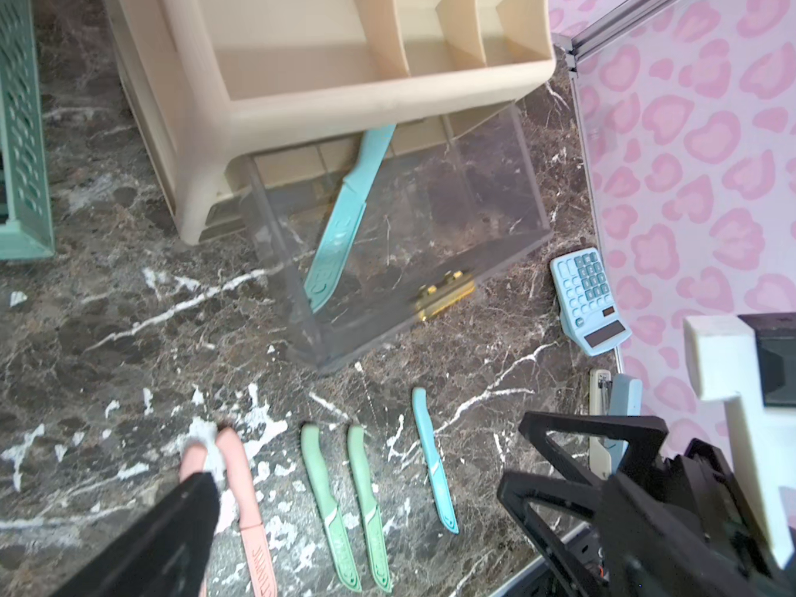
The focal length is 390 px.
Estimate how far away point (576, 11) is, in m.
0.662
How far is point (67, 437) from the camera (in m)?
0.300
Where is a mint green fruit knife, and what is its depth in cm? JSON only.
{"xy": [361, 472], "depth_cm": 41.2}
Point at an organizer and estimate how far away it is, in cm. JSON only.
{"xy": [295, 31], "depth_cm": 17.9}
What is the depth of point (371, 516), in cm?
41.7
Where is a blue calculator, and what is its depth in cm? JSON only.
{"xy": [592, 323], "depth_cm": 61.1}
